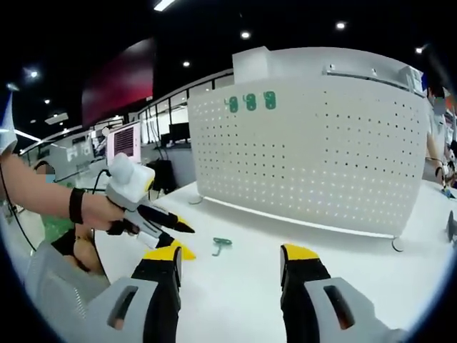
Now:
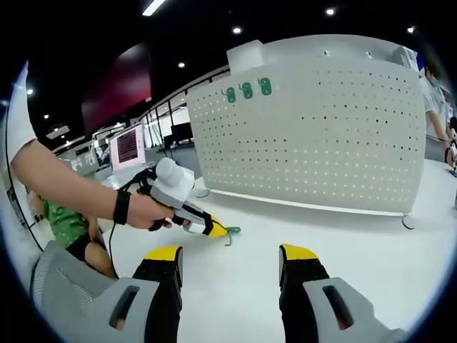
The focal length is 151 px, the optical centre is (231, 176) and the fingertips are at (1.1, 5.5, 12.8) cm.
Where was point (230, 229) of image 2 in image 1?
[221, 241]
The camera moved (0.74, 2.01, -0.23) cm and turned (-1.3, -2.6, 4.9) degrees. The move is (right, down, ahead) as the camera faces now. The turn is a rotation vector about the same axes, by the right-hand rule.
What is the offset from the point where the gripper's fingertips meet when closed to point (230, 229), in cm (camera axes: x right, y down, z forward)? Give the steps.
In image 1: (221, 241)
Lens distortion: small
With the camera's turn undone = (221, 241) rotated by (1.3, 2.6, -4.9) degrees = (233, 237)
Parallax in y = 237 − 229 = 8 px, too small to triangulate
Depth by eye ≈ 32.8 cm
Right of the camera ≈ -0.2 cm
Down from the camera ≈ 12.0 cm
Offset = (right, down, depth) − fingertips = (-0.2, 12.0, 32.8) − (1.1, 5.5, 12.8) = (-1.3, 6.5, 20.0) cm
Between the fingers? no
